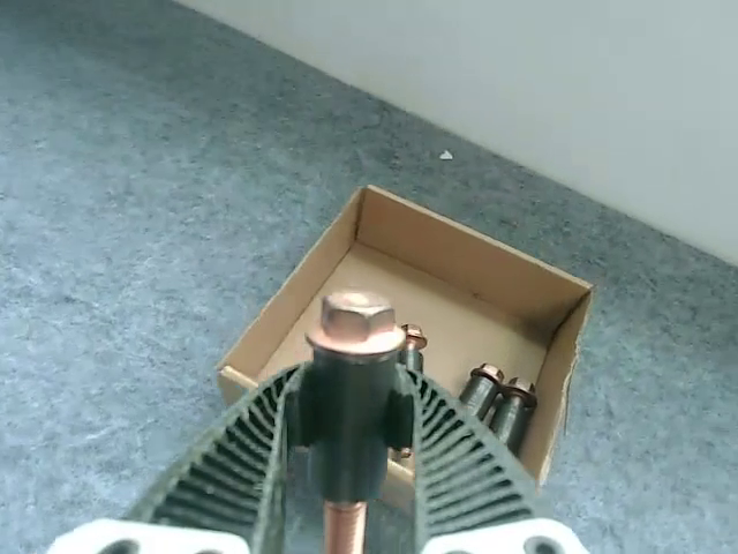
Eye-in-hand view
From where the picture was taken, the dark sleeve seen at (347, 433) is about 4.3 inches away.
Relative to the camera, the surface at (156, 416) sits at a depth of 10.8 inches.
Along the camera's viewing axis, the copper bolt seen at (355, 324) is 4.0 inches out.
